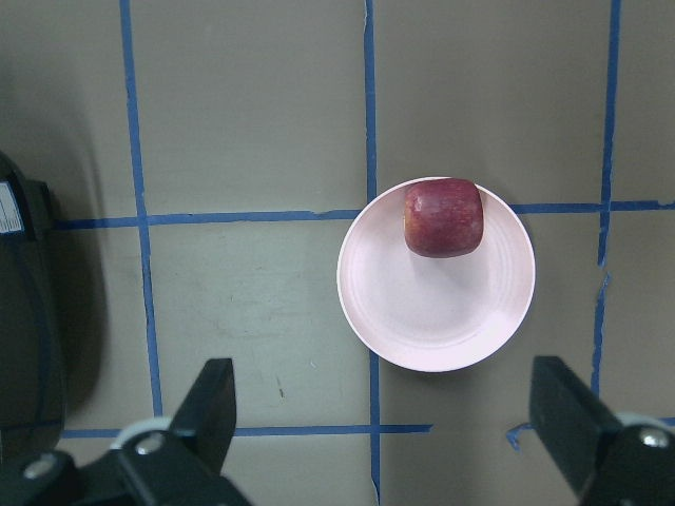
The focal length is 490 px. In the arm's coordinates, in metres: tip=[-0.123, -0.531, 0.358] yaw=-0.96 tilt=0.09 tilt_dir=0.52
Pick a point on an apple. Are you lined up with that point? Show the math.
Apple: pixel (444, 208)
Where the gripper would land: (362, 249)
Offset right in the picture: about 0.071 m
Offset up in the picture: about 0.043 m
Picture right, in the arm's axes = (cos(yaw), sin(yaw)) = (cos(-0.96), sin(-0.96)) = (0.574, -0.819)
Picture up, in the arm's axes = (-sin(yaw), cos(yaw)) = (0.819, 0.574)
Move = offset right * picture right + offset up * picture up = 0.071 * (0.574, -0.819) + 0.043 * (0.819, 0.574) = (0.076, -0.033) m
Goal = tip + move = (-0.123, -0.531) + (0.076, -0.033) = (-0.047, -0.564) m
Distance to move = sqrt(0.076^2 + (-0.033)^2) = 0.083 m
Lined up (within 0.02 m)? 0.083 >= 0.02, so no
